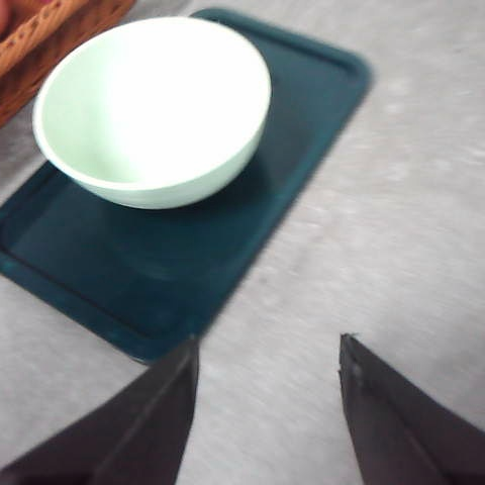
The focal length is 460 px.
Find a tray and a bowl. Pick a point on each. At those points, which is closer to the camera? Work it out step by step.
Tray: pixel (144, 278), depth ~ 27.4 cm
Bowl: pixel (150, 115), depth ~ 31.0 cm
Comparison: 27.4 < 31.0
Closer to the camera: tray
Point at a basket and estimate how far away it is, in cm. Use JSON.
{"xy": [3, 76], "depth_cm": 31.5}
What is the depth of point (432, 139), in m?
0.318
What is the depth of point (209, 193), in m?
0.263
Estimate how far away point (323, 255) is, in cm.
28.0
